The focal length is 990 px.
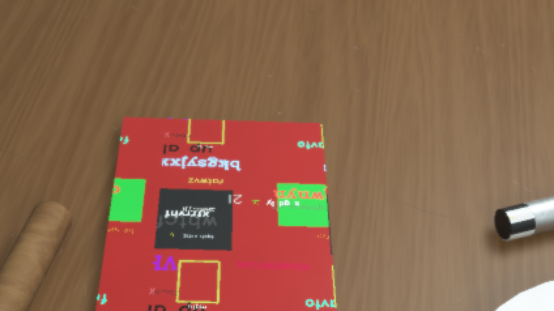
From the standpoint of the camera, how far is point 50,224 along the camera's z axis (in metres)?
0.59

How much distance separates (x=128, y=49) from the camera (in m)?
0.76

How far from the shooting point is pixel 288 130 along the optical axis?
0.69 m

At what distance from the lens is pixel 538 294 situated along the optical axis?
576 mm

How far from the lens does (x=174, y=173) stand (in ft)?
2.13

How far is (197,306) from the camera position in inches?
22.35

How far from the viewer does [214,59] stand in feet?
2.49
